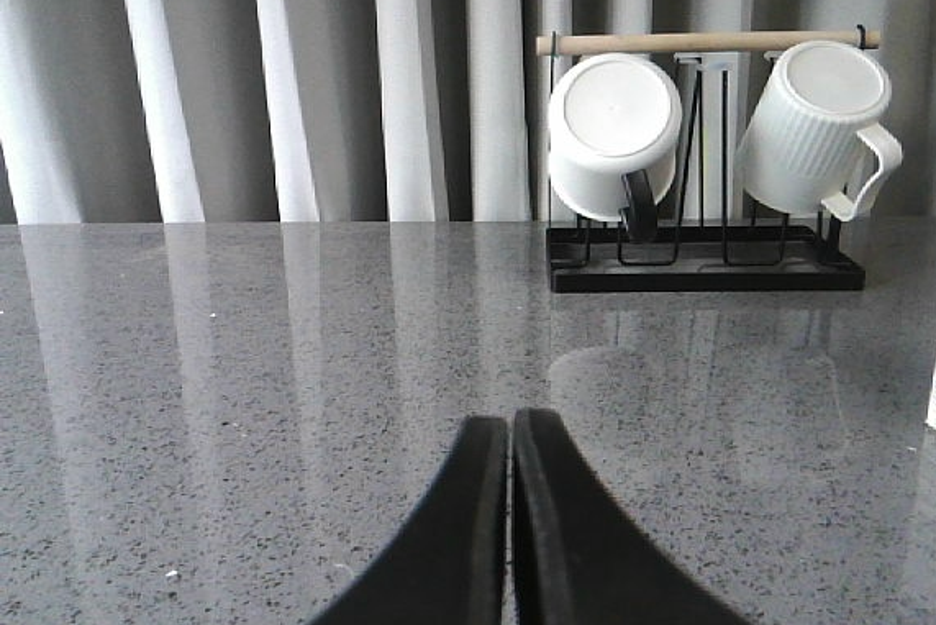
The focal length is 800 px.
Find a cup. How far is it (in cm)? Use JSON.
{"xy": [813, 127], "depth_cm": 51.2}
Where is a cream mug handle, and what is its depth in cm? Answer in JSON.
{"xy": [876, 136], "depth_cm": 50.6}
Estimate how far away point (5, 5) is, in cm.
69.3
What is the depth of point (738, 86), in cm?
73.8
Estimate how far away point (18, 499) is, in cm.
34.4
